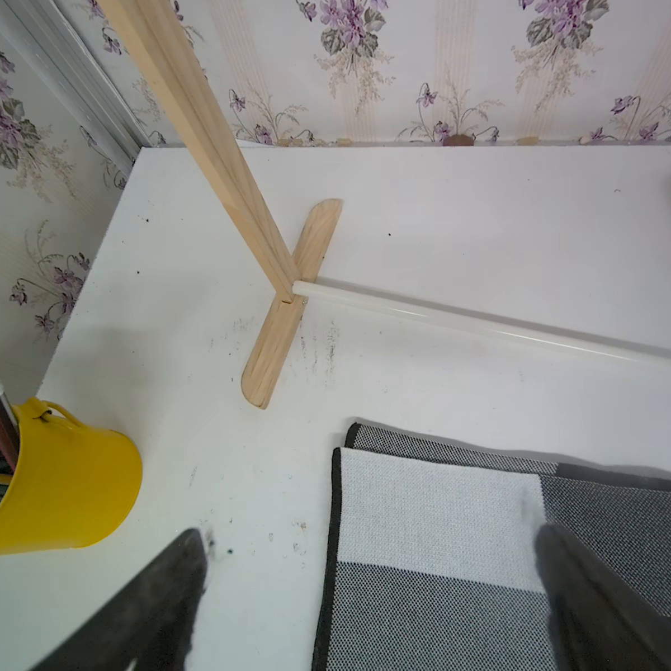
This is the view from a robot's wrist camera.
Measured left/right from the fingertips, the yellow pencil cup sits 218 millimeters to the left.
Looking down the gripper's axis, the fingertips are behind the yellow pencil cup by 124 millimeters.
